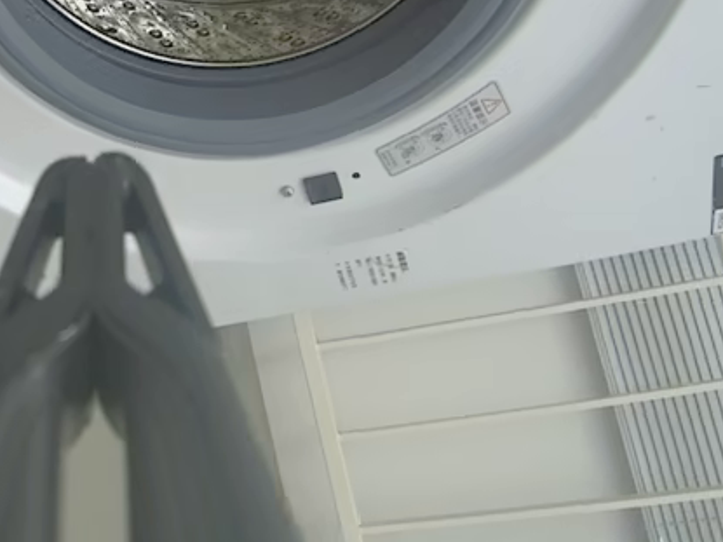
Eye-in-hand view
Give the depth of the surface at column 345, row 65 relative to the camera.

53.1 centimeters

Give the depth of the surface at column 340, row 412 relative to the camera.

220.8 centimeters

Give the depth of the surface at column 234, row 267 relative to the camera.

59.3 centimeters

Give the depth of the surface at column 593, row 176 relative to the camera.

56.2 centimeters

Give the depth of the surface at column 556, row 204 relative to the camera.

57.4 centimeters

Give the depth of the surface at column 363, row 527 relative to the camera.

220.4 centimeters

